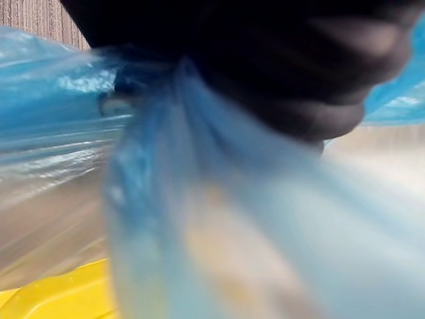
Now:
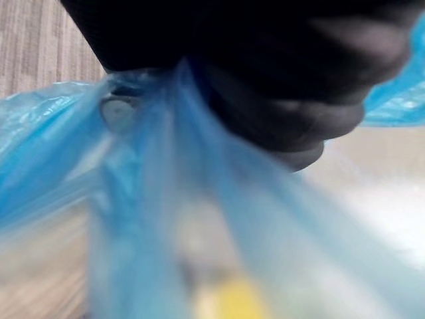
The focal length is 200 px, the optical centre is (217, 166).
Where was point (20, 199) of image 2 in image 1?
out of view
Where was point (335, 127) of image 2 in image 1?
on the gripper
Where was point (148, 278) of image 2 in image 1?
out of view
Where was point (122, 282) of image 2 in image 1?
out of view
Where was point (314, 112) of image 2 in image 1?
on the gripper
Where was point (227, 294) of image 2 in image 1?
out of view
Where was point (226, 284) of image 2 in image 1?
out of view
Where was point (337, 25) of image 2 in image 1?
on the gripper
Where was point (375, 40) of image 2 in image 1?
on the gripper
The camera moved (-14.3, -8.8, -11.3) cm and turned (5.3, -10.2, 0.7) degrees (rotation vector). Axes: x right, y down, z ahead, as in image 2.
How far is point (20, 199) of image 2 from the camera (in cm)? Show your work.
In image 1: out of view, so can't triangulate
Depth by eye ≈ 12.9 cm
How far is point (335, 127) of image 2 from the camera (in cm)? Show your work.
In image 1: it moves with the camera, so can't triangulate
Depth by eye ≈ 7.4 cm
